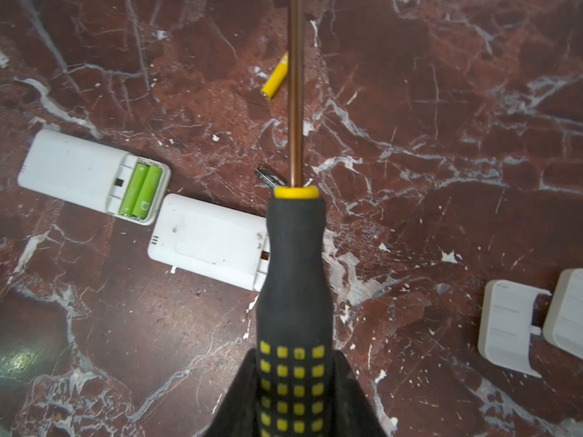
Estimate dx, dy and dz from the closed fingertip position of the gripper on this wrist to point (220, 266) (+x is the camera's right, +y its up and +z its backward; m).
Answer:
(-0.054, 0.017, -0.095)

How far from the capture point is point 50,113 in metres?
0.25

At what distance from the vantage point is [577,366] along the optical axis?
0.17m

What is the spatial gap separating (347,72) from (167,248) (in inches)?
8.32

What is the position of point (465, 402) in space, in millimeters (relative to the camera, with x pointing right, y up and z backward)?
(126, -124, -176)

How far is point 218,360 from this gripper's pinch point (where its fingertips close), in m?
0.13

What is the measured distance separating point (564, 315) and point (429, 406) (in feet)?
0.36

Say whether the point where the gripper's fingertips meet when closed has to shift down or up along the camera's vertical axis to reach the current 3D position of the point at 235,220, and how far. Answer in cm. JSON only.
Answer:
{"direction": "up", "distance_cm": 5.0}

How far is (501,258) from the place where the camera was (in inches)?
7.45

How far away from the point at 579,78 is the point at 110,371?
44.9 centimetres

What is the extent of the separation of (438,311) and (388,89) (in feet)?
0.59

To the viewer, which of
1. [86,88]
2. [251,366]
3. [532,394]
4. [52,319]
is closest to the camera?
[251,366]

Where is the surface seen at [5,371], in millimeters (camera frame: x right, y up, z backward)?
(-247, -123, -210)

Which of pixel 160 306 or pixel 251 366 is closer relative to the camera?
pixel 251 366

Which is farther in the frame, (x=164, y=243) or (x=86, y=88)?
(x=86, y=88)

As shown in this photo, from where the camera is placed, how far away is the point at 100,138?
0.24 m

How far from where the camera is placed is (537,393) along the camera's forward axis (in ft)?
0.57

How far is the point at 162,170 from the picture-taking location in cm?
21.8

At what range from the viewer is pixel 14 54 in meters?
0.26

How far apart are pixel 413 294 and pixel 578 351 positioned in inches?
4.19

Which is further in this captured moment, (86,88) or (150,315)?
(86,88)

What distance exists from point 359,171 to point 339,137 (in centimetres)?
3.3

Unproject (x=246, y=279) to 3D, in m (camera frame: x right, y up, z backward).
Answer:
(-0.034, -0.043, -0.187)

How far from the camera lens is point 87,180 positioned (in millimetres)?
212

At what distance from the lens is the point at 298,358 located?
0.06 metres

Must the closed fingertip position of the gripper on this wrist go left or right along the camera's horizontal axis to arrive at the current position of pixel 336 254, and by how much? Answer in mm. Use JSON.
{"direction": "right", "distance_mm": 37}

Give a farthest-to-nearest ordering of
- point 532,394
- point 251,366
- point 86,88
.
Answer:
1. point 86,88
2. point 532,394
3. point 251,366
